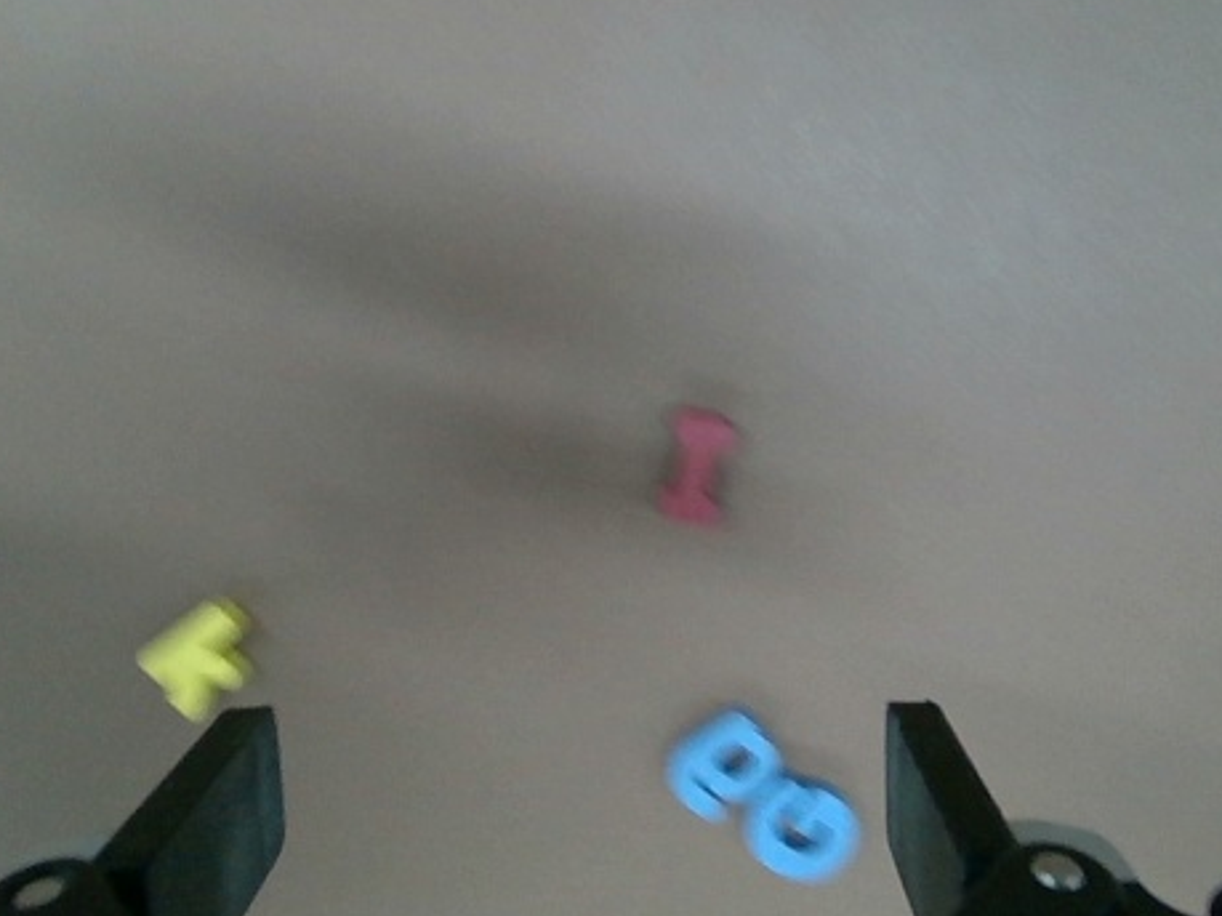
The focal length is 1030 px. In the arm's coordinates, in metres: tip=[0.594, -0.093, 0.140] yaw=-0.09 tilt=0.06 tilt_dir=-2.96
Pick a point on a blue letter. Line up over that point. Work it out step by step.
Blue letter: at (728, 760)
Going straight down, the gripper lands at: (638, 483)
Gap right in the picture ≈ 0.027 m
Gap up in the picture ≈ -0.089 m
Picture right, in the arm's axes = (cos(yaw), sin(yaw)) = (cos(-0.09), sin(-0.09)) = (0.996, -0.090)
Picture up, in the arm's axes = (-sin(yaw), cos(yaw)) = (0.090, 0.996)
Move = gap right · picture right + gap up · picture up = 0.027 · (0.996, -0.090) + (-0.089) · (0.090, 0.996) = (0.019, -0.091) m
Goal = tip + move = (0.594, -0.093) + (0.019, -0.091) = (0.613, -0.184) m
Length of the move = √(0.019² + (-0.091)²) = 0.093 m
Lined up before moving (within 0.02 m)? 0.093 ≥ 0.02, so no
